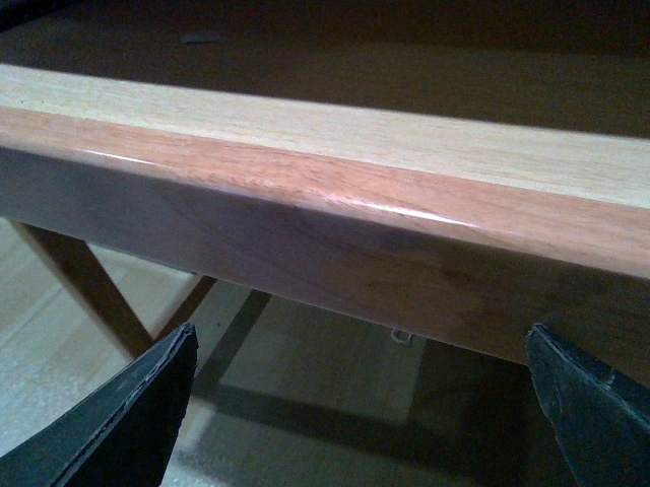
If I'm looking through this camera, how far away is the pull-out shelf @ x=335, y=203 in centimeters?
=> 9.9 cm
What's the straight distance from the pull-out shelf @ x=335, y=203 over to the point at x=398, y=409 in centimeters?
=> 75.0 cm
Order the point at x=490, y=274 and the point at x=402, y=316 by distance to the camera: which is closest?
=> the point at x=490, y=274
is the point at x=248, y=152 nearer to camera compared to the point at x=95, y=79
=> yes
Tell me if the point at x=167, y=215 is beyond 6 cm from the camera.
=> yes
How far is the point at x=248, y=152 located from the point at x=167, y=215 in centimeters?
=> 3.5 cm
